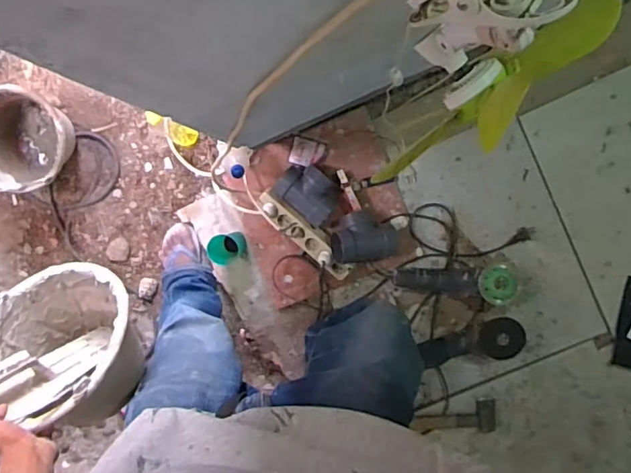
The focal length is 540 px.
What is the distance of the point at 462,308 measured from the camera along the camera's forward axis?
135.2cm

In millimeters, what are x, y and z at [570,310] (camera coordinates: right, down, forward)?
(635, 185, 1353)

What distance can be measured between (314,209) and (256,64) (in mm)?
723

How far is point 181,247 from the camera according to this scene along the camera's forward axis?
1.385m

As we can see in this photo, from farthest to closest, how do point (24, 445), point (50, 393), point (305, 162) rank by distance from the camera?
point (305, 162)
point (50, 393)
point (24, 445)

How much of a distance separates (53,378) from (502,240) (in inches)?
40.40

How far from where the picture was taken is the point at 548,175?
1.291m

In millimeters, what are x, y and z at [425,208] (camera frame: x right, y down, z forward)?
(268, -68, 1324)

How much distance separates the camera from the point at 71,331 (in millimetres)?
929

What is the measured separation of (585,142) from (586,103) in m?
0.088

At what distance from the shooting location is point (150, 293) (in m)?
1.445

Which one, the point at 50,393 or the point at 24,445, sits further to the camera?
the point at 50,393

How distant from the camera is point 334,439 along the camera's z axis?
0.502 meters

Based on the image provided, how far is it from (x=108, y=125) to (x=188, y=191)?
0.849ft

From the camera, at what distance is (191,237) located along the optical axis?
1378 mm

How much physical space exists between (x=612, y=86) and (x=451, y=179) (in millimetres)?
409

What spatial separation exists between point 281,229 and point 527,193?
593 millimetres

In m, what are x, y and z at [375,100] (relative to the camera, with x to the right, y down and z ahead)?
(0.141, -0.318, 1.261)

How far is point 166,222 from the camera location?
1417mm

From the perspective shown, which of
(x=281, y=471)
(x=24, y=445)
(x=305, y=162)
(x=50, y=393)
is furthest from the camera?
(x=305, y=162)

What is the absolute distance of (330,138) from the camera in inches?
50.61

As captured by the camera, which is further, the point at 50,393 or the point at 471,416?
the point at 471,416

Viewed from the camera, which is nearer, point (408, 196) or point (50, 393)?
point (50, 393)
